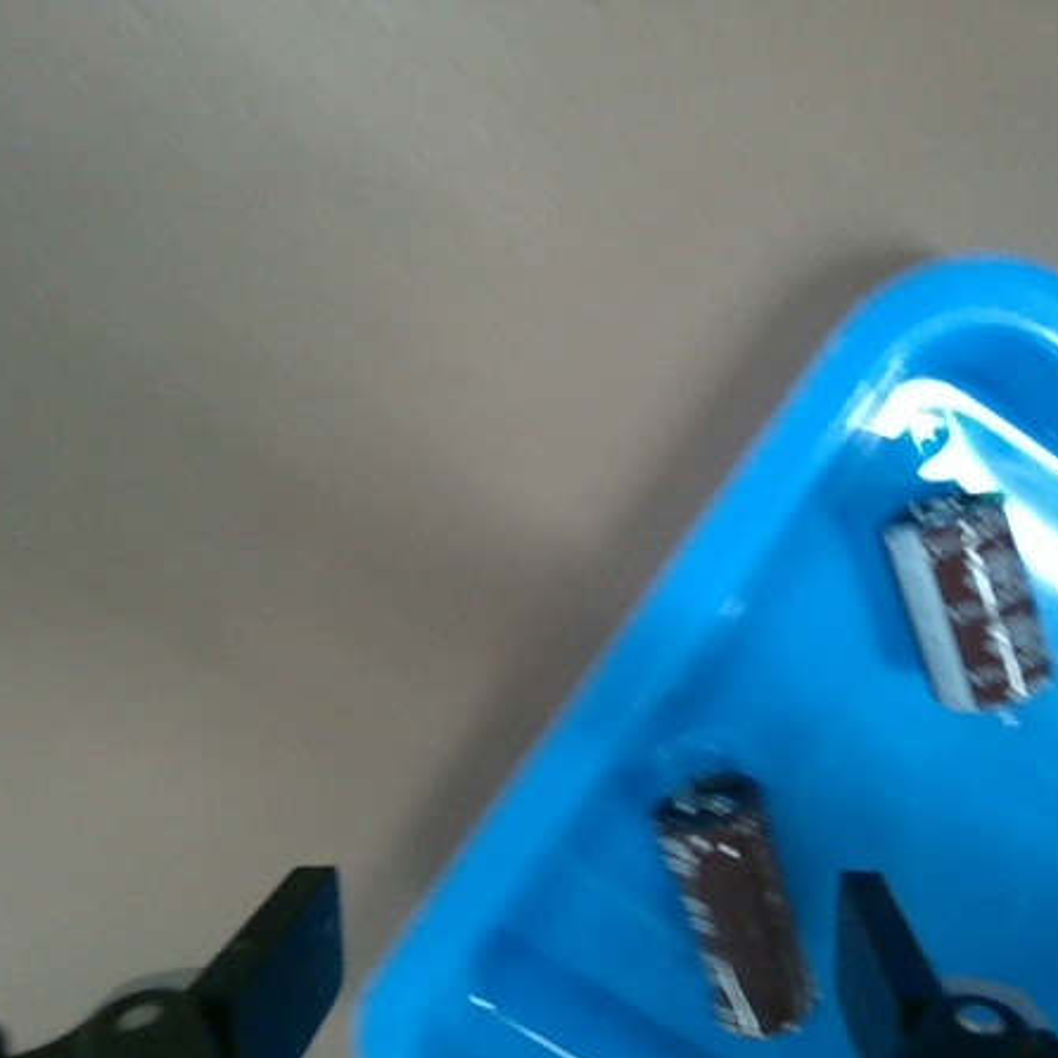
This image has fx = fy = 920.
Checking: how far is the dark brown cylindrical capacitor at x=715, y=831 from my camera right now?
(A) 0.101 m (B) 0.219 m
(B)
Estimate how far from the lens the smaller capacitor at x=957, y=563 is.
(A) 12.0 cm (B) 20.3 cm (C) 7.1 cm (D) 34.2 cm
(B)
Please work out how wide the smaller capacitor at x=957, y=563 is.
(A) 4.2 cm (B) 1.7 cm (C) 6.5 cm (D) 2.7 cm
(D)
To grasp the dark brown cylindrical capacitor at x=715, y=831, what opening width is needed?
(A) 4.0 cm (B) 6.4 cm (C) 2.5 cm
(C)
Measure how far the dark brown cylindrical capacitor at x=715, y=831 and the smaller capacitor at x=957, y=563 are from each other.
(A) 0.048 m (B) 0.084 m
(B)
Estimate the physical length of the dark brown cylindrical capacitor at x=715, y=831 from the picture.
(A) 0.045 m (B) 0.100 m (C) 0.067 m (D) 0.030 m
(C)
